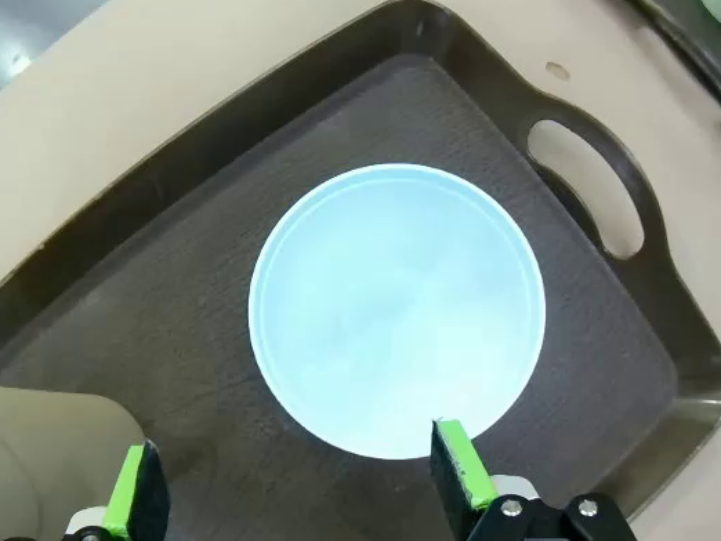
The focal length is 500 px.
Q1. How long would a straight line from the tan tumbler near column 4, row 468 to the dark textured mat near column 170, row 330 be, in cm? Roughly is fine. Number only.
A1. 13

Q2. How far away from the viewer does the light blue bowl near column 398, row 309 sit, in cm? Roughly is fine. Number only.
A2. 19

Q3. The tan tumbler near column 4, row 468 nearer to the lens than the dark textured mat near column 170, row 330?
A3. Yes

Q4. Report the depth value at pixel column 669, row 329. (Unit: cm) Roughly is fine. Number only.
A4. 23

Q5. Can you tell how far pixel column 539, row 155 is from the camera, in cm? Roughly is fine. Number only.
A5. 26

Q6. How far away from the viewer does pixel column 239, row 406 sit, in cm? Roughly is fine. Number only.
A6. 23

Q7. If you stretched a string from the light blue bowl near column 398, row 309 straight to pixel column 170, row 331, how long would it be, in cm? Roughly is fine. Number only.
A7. 12

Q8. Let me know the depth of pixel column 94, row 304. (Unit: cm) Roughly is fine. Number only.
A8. 24

